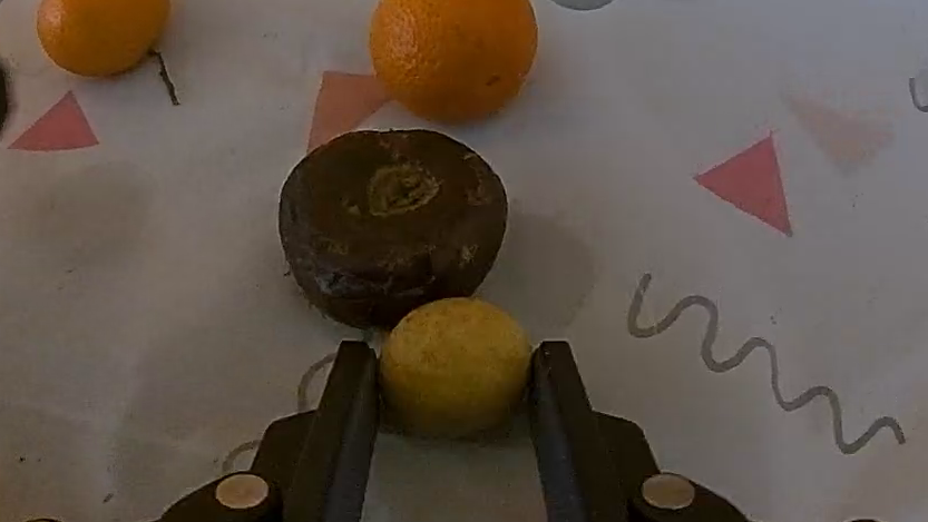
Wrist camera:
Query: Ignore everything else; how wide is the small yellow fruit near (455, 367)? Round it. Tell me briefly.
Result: The small yellow fruit near (455, 367) measures 1 inch across.
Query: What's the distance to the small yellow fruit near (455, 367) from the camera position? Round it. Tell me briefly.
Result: The estimated depth of the small yellow fruit near (455, 367) from the camera is 4 inches.
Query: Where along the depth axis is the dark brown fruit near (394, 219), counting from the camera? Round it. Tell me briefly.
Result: In this image, the depth of the dark brown fruit near (394, 219) is roughly 5 inches.
